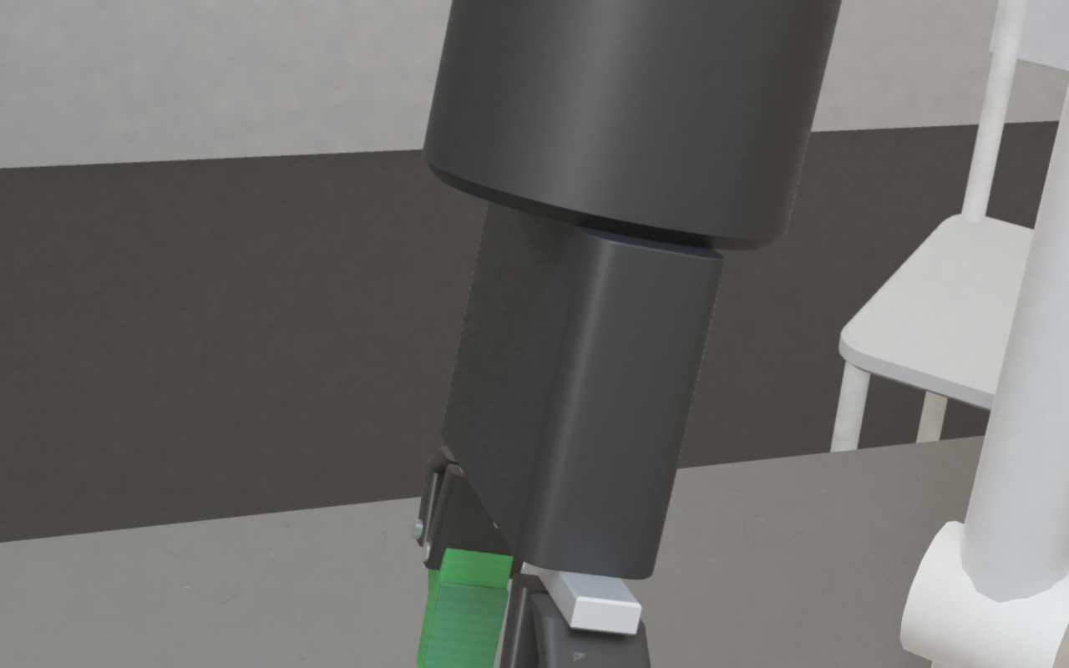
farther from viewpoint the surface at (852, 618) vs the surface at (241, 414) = surface at (241, 414)
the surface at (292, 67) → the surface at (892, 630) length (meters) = 2.58
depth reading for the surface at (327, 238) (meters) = 3.20
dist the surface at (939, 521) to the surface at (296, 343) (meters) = 1.90
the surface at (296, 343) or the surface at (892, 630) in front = surface at (892, 630)
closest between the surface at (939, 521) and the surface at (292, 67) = surface at (939, 521)
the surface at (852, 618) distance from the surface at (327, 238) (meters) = 2.29
